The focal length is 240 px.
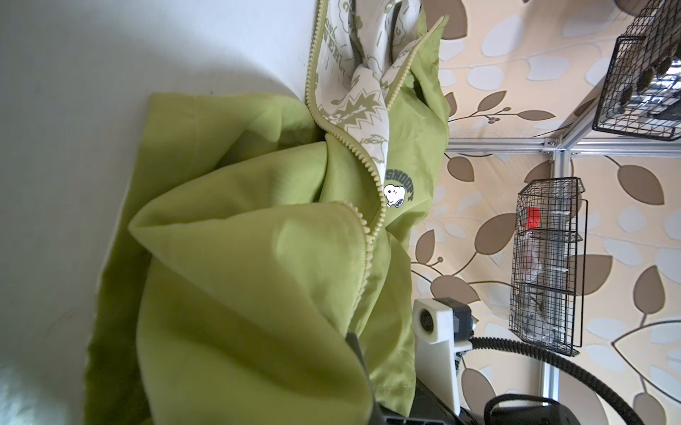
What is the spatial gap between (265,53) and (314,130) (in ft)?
0.188

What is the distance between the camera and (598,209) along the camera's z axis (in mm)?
641

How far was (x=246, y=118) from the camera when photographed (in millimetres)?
126

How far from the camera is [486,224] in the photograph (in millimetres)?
737

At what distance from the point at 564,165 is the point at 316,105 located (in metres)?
0.807

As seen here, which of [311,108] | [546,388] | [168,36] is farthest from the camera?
[546,388]

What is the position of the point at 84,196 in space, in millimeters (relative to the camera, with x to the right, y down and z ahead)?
(-94, -6, 87)

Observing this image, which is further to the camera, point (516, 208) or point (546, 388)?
point (516, 208)

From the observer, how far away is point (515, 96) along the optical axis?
0.561 meters

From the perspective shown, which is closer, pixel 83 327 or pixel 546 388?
pixel 83 327

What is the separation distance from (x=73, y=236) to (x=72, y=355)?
0.042 m

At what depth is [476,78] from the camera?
53.3 centimetres

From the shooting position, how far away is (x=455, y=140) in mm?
788

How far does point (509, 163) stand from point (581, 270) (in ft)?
1.075

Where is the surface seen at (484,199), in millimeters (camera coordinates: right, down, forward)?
(457, -38, 751)

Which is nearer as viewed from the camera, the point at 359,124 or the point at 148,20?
the point at 148,20

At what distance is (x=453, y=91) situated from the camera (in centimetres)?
58.5

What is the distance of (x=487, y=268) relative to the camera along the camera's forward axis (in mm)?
712

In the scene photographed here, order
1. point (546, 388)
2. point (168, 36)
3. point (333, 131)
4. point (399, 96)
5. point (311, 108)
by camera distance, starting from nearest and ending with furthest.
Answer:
point (168, 36), point (333, 131), point (311, 108), point (399, 96), point (546, 388)

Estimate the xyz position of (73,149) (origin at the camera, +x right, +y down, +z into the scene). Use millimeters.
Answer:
(-94, -21, 83)

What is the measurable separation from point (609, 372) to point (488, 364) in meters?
0.254

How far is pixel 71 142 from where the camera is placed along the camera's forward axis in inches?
3.24

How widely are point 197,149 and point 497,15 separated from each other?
0.518 metres
